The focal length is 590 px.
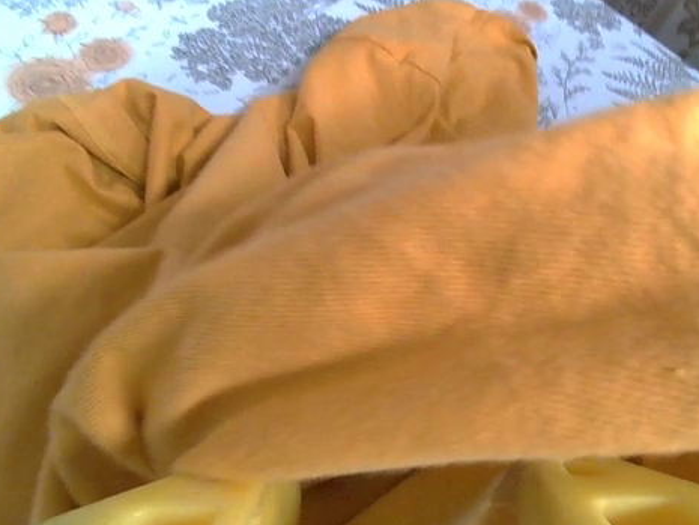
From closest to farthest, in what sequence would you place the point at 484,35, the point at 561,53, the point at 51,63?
the point at 51,63 → the point at 484,35 → the point at 561,53

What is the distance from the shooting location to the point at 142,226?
284 mm

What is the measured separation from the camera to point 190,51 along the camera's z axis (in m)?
0.401

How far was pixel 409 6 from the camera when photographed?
434 millimetres

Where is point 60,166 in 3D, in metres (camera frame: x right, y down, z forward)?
(-0.145, -0.049, 0.306)

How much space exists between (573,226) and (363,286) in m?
0.025

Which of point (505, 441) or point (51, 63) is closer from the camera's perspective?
point (505, 441)

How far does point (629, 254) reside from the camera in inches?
2.49

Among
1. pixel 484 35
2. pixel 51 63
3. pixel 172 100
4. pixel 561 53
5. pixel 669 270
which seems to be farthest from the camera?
pixel 561 53

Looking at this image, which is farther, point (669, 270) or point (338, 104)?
point (338, 104)

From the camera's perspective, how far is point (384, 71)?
0.358 m

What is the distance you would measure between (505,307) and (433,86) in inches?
12.59

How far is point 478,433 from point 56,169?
0.297m

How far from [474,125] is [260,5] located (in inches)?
7.36

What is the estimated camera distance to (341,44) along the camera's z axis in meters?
0.365

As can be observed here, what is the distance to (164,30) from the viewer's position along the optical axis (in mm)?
407

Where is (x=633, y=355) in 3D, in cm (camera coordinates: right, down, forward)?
(3.1, 1.0, 6.1)

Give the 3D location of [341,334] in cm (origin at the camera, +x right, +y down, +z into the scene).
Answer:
(-0.1, 0.9, 7.0)

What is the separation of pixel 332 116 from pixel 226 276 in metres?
0.272

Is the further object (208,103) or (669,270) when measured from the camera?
(208,103)

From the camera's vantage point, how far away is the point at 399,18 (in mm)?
409

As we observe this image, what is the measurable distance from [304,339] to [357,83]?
1.001 ft

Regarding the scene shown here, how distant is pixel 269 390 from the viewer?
0.074 metres
